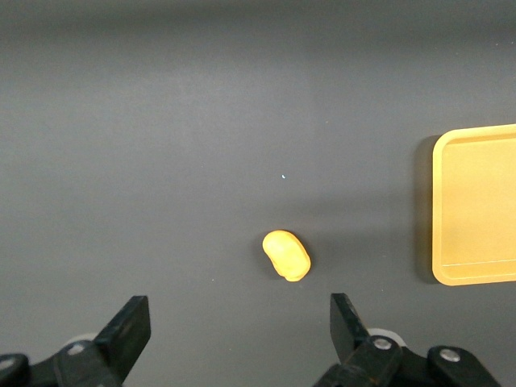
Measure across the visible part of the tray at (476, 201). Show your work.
Real span: about 26.0 cm
Opposite edges: (473, 128), (473, 284)
Apparent span = 284 - 128 = 156 px
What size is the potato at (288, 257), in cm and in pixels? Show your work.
Real span: about 8.9 cm
Opposite edges: (273, 232), (302, 278)
Apparent span = sqrt((302 - 273)^2 + (278 - 232)^2) = 54 px
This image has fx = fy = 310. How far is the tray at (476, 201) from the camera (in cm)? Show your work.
Distance from the camera = focal length * real span / apparent span = 310 * 26.0 / 156 = 51.7 cm
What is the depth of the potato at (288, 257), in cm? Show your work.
Distance from the camera = focal length * real span / apparent span = 310 * 8.9 / 54 = 51.1 cm
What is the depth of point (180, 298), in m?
0.57
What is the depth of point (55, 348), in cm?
59.4
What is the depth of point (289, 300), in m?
0.57
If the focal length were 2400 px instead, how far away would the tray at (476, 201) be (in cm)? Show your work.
Distance from the camera = focal length * real span / apparent span = 2400 * 26.0 / 156 = 400.0 cm
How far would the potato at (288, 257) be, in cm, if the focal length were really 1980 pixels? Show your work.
Distance from the camera = focal length * real span / apparent span = 1980 * 8.9 / 54 = 326.3 cm
